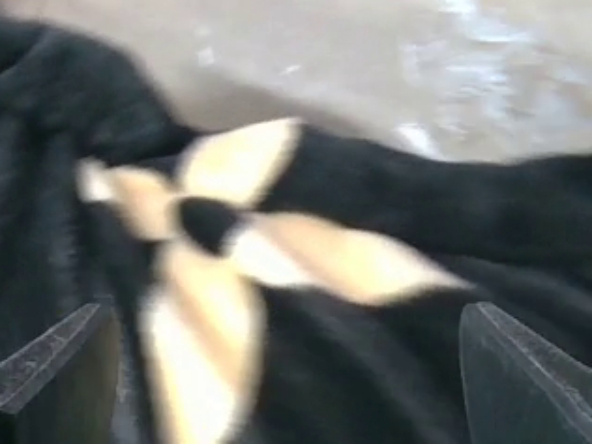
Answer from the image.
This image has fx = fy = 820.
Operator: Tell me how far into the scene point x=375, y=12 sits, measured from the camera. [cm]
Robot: 40.9
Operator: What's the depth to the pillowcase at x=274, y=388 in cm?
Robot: 21.1
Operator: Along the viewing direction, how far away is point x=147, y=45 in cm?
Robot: 46.1
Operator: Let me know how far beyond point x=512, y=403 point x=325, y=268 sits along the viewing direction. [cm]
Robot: 12.6
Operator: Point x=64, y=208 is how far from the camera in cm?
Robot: 27.0
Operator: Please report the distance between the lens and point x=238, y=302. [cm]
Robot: 23.3
